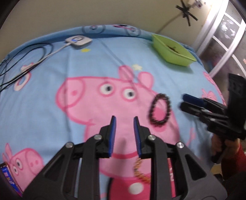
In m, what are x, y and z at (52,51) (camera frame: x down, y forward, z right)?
(-0.146, 0.210, -0.225)

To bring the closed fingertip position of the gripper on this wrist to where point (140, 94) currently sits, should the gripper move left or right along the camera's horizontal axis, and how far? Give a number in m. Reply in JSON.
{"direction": "right", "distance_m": 0.032}

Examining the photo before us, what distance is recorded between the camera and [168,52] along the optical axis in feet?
0.869

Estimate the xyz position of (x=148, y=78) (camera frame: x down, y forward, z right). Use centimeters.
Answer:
(-4.5, 22.0, 5.9)

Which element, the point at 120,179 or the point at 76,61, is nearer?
the point at 120,179

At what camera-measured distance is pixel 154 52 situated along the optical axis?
315 millimetres

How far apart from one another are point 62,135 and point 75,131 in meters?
0.024

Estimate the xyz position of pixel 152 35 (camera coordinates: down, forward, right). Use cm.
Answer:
(-25.4, 31.6, 11.8)

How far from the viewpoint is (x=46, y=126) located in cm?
11.1

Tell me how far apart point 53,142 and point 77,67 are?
16.3 centimetres

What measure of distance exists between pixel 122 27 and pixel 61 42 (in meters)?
0.235

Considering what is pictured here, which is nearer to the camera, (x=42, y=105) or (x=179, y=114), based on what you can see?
(x=42, y=105)

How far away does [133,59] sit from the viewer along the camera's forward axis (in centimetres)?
25.0

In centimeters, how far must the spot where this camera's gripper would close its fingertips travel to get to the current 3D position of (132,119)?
3.0

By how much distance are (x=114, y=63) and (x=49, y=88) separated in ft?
0.533

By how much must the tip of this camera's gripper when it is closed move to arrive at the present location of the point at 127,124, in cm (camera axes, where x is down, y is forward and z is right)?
(0.8, 2.0, 0.5)

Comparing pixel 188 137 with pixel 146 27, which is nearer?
pixel 188 137

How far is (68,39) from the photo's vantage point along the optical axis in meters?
0.239

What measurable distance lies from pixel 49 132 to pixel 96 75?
144 millimetres

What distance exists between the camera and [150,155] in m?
0.064

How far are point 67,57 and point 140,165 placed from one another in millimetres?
289

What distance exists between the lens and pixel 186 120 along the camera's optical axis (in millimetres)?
180

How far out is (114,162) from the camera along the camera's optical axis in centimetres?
11.3

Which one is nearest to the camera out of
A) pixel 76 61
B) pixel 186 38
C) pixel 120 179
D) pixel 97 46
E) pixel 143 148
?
pixel 143 148

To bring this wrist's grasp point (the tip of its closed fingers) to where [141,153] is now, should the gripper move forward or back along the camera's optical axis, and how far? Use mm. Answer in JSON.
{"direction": "back", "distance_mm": 66}

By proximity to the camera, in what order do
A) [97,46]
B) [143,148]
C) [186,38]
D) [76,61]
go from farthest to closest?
[186,38]
[97,46]
[76,61]
[143,148]

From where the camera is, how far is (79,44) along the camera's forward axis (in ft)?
0.756
